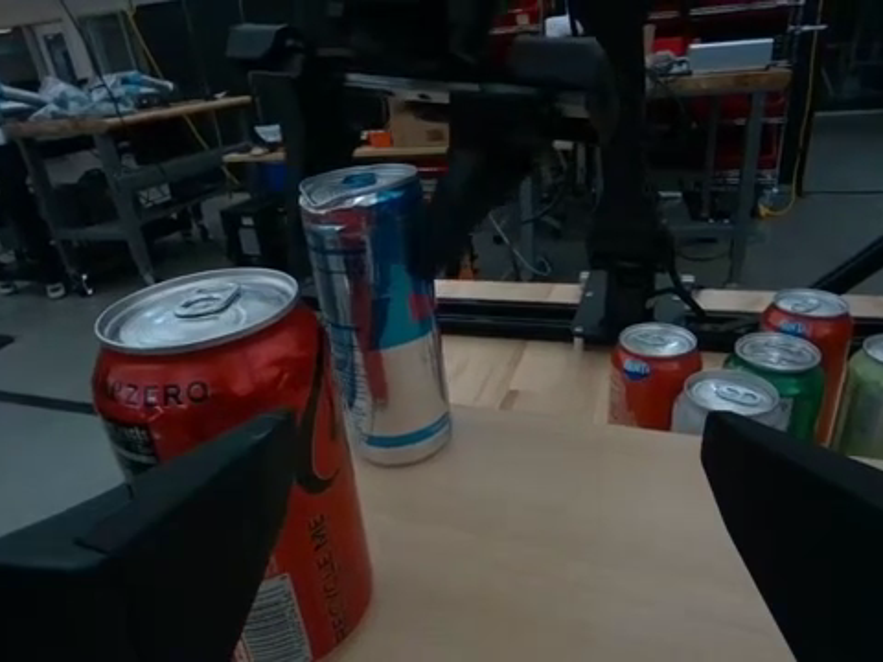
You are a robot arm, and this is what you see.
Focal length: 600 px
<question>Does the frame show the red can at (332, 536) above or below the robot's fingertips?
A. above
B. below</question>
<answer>B. below</answer>
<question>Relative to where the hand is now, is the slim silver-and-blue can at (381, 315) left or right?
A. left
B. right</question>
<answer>A. left</answer>
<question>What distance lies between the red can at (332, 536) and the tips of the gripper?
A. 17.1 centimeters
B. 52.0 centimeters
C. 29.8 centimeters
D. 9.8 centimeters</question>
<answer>D. 9.8 centimeters</answer>
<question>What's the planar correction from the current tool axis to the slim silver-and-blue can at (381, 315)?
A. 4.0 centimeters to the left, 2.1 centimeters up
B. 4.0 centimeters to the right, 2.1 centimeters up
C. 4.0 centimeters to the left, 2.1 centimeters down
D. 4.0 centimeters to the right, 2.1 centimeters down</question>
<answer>C. 4.0 centimeters to the left, 2.1 centimeters down</answer>
